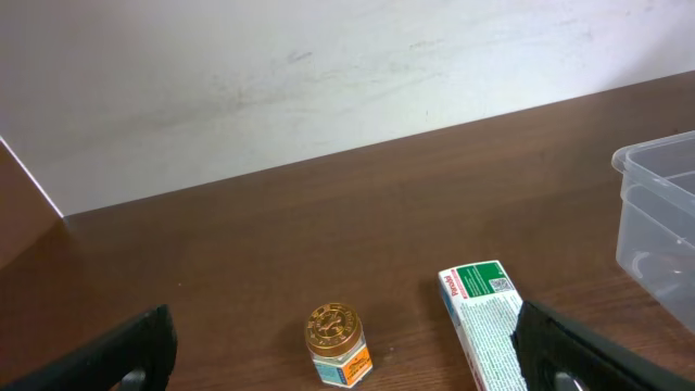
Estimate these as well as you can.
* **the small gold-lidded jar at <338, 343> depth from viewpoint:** 23 centimetres
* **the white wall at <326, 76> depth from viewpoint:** 57 centimetres
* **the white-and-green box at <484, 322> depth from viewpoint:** 25 centimetres
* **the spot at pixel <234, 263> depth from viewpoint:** 42 centimetres
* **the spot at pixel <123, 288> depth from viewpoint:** 43 centimetres
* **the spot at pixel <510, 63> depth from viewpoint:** 58 centimetres
